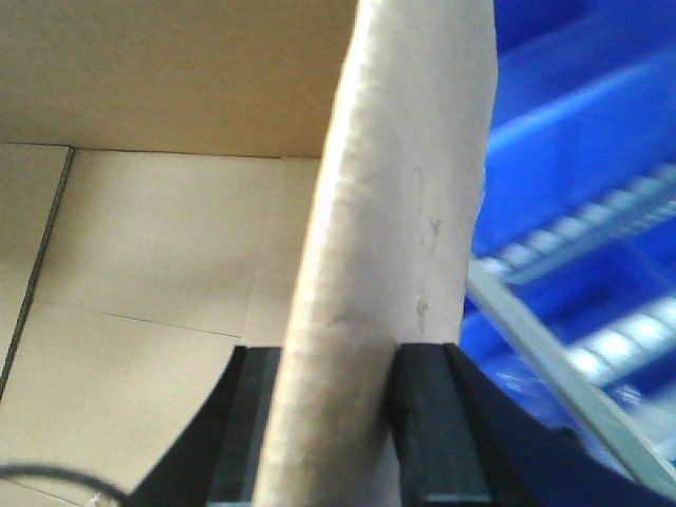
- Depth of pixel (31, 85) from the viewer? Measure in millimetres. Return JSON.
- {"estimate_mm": 324}
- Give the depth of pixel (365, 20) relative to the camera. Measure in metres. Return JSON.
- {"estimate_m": 0.098}
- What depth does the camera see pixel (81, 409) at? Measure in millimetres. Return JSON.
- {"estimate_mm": 352}
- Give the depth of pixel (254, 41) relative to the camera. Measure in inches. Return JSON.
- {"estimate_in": 9.4}
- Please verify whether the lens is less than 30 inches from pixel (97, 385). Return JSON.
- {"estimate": true}
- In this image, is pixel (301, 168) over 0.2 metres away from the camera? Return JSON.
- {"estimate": true}
